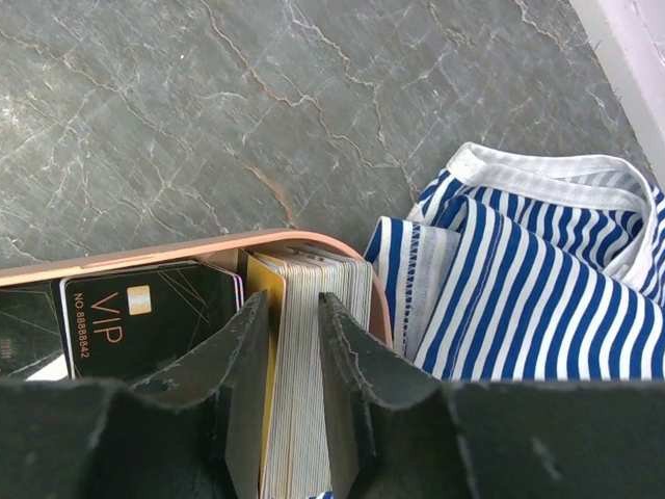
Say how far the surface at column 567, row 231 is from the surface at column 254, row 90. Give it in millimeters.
178
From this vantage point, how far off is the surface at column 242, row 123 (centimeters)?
19.8
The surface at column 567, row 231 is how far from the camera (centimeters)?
24.7
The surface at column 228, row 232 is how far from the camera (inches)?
7.9
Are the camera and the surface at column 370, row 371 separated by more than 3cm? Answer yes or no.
Yes.
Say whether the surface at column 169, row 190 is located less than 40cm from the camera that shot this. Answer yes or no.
Yes.
